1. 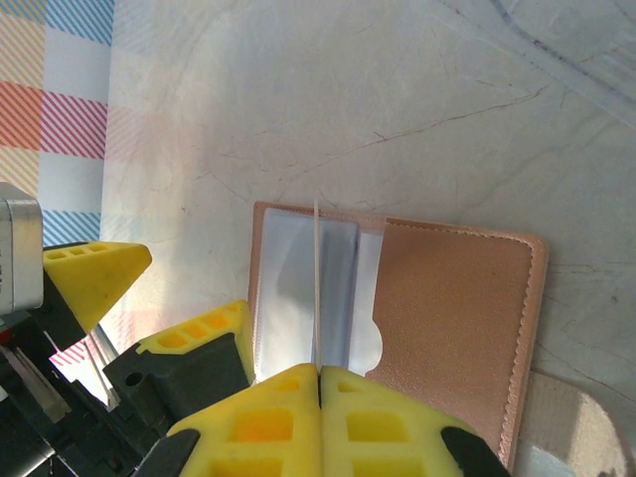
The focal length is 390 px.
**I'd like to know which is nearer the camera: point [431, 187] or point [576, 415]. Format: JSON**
{"result": "point [576, 415]"}

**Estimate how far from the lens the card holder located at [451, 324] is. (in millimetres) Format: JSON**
{"result_mm": 132}

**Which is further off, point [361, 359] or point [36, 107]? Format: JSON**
{"result": "point [36, 107]"}

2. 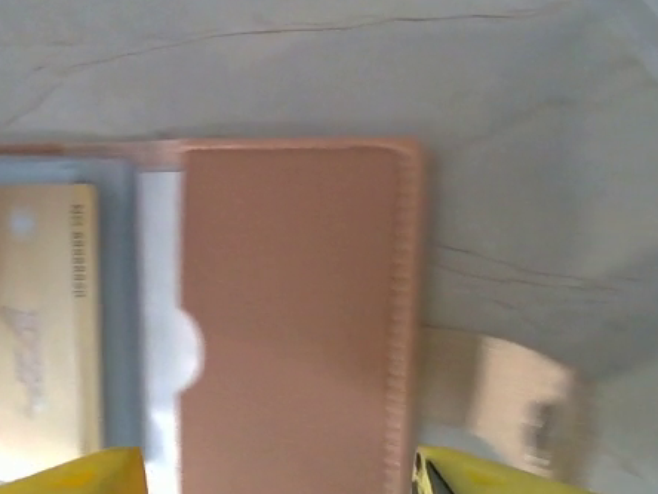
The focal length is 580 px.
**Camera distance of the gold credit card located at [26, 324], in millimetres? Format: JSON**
{"result_mm": 160}

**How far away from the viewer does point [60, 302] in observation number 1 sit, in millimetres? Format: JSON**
{"result_mm": 226}

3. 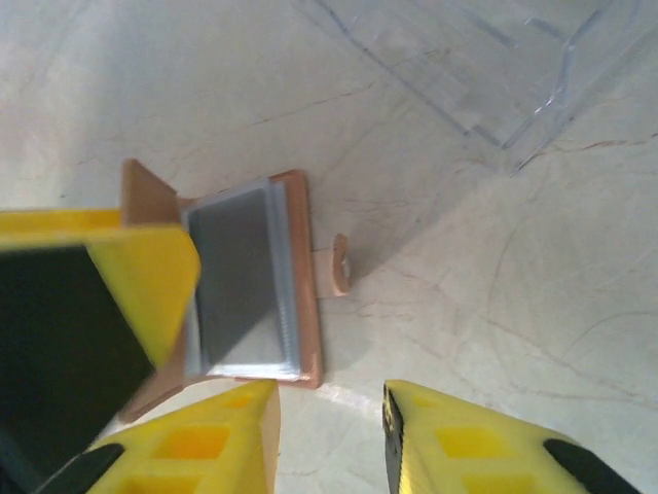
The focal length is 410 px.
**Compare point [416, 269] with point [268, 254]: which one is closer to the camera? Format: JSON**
{"result": "point [416, 269]"}

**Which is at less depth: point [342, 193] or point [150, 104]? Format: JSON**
{"result": "point [342, 193]"}

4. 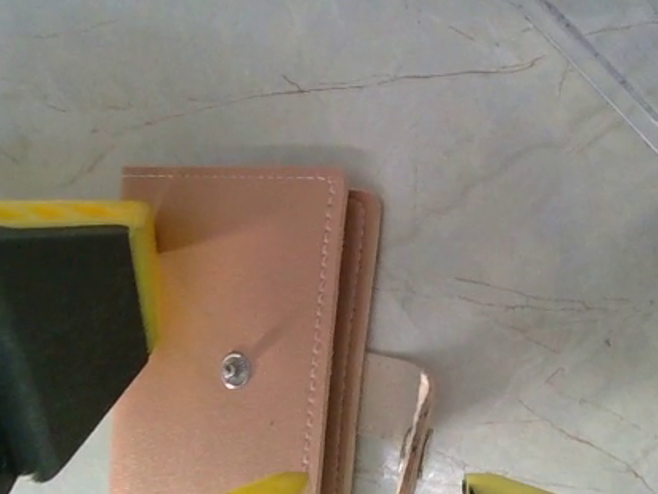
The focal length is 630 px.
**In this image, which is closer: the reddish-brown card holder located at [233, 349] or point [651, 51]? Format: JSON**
{"result": "point [651, 51]"}

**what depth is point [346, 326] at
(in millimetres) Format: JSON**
{"result_mm": 160}

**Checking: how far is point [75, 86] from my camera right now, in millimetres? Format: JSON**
{"result_mm": 208}

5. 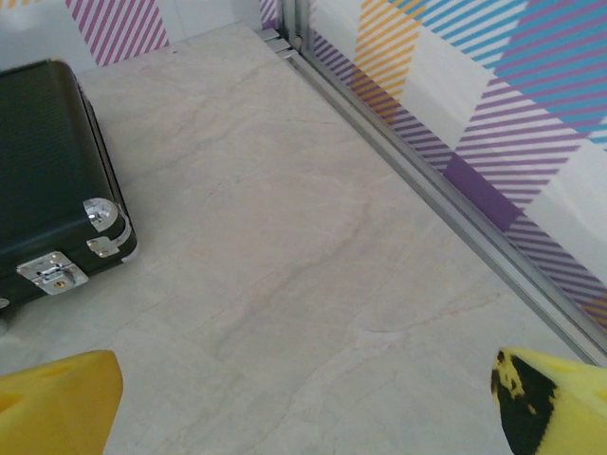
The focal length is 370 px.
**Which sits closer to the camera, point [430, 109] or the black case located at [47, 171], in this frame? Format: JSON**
{"result": "black case located at [47, 171]"}

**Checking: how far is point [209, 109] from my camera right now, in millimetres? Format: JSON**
{"result_mm": 390}

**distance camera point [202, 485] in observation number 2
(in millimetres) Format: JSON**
{"result_mm": 153}

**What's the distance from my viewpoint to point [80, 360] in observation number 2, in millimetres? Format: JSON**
{"result_mm": 155}

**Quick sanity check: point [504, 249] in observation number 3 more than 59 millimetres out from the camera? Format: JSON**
{"result": true}

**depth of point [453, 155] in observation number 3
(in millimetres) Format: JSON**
{"result_mm": 157}

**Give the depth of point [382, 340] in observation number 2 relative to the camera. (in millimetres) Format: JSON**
{"result_mm": 135}

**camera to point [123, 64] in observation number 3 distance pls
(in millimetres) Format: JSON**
{"result_mm": 280}

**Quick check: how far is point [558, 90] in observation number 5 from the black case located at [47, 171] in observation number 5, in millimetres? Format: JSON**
{"result_mm": 361}

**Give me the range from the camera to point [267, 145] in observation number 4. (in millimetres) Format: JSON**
{"result_mm": 173}

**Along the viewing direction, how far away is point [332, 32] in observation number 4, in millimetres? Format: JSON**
{"result_mm": 162}

